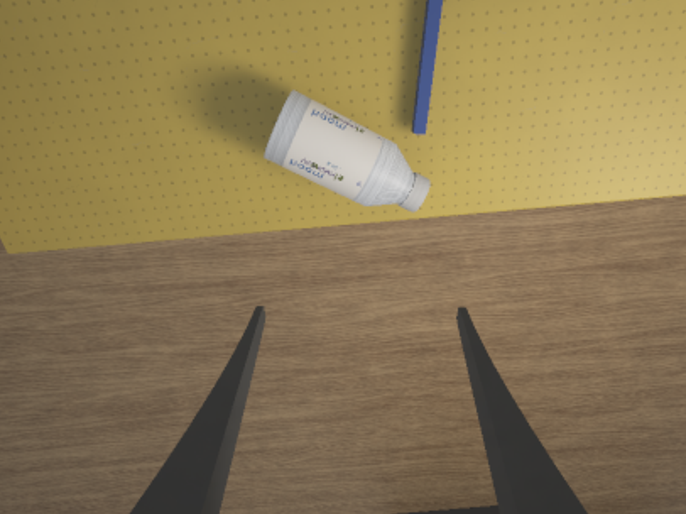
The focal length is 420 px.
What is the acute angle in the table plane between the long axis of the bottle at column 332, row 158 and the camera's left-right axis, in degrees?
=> 26
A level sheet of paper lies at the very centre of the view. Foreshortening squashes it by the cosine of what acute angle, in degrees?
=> 26
